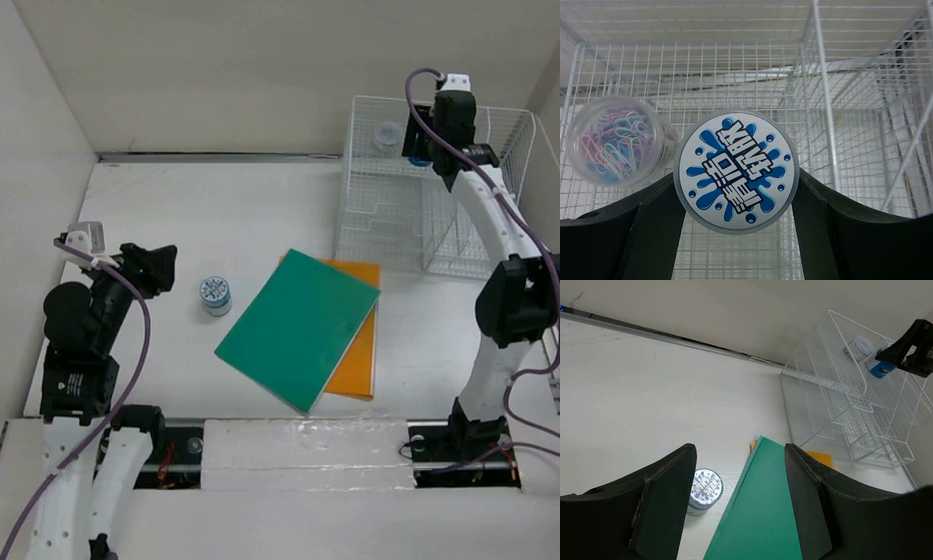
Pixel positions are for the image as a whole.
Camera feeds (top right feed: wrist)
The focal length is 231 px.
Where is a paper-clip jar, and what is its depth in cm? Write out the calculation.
Pixel: (615, 141)
Edges: (579, 111), (653, 175)
Size in the image = sqrt((653 - 579)^2 + (175 - 111)^2) = 98 px
Physical size ≈ 6.3 cm
Distance from the camera = focal length * physical size / size in the image = 231 * 6.3 / 98 = 14.8 cm
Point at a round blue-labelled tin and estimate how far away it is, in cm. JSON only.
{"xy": [737, 168], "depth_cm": 11.3}
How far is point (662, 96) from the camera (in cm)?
41.2
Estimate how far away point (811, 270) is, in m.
0.10
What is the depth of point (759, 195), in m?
0.11
